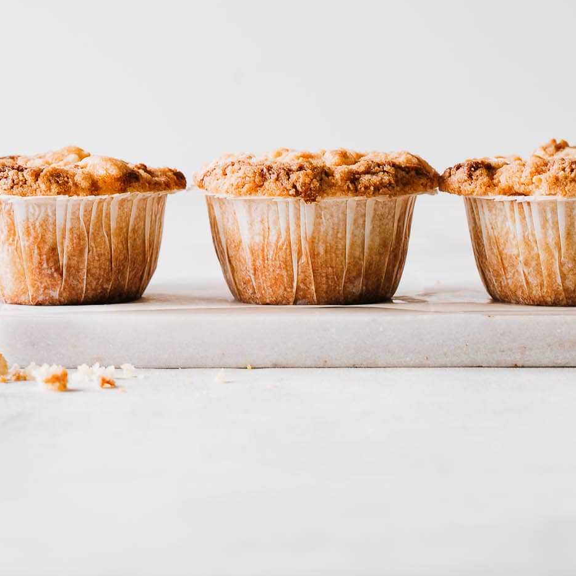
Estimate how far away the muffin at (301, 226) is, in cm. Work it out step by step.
Edge pixels: (194, 182), (439, 182)
Physical span ≈ 7.7 cm
Apparent span = 439 − 194 = 245 px
Focal length ≈ 3210 px
Depth = focal length × physical span ÷ apparent span = 3210 × 7.7 ÷ 245 = 100.9 cm
